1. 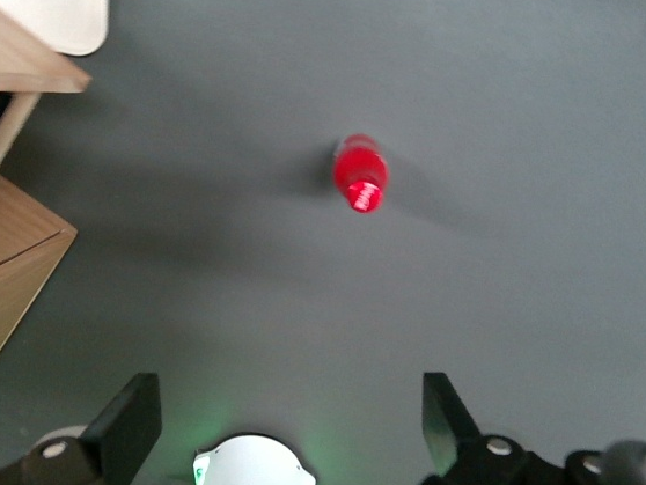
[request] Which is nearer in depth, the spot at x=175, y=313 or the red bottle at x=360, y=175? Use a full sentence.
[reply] Of the spot at x=175, y=313 and the red bottle at x=360, y=175, the lower depth value goes to the red bottle at x=360, y=175.
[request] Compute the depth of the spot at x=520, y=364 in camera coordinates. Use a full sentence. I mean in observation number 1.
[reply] In camera coordinates, the spot at x=520, y=364 has a depth of 0.632m.
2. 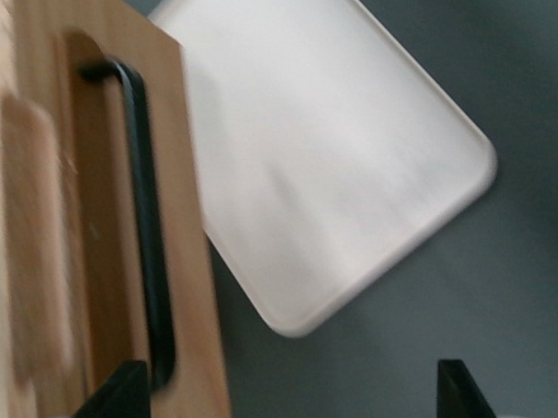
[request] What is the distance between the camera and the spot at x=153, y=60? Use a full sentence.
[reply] The camera sees the spot at x=153, y=60 at a depth of 0.317m.
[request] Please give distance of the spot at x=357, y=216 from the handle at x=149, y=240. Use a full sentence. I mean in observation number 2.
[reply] Between the spot at x=357, y=216 and the handle at x=149, y=240, the distance is 0.270m.
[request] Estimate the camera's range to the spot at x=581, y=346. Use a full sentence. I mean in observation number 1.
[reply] The distance between the lens and the spot at x=581, y=346 is 0.619m.
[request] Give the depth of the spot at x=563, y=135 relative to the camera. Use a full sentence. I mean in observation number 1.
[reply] Along the camera's viewing axis, the spot at x=563, y=135 is 0.515m out.
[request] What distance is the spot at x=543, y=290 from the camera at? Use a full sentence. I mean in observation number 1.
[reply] The spot at x=543, y=290 is at a depth of 0.588m.
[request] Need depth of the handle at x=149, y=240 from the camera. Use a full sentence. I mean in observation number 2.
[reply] The handle at x=149, y=240 sits 0.224m from the camera.
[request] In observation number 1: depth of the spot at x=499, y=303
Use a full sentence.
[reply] The distance from the camera to the spot at x=499, y=303 is 0.598m.
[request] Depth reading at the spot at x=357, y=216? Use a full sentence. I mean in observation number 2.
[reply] The z-distance from the camera to the spot at x=357, y=216 is 0.460m.
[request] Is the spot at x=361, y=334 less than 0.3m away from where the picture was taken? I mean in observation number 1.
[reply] No
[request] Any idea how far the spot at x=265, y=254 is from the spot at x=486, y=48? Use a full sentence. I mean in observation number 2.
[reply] Measured in 3D, the distance from the spot at x=265, y=254 to the spot at x=486, y=48 is 0.285m.
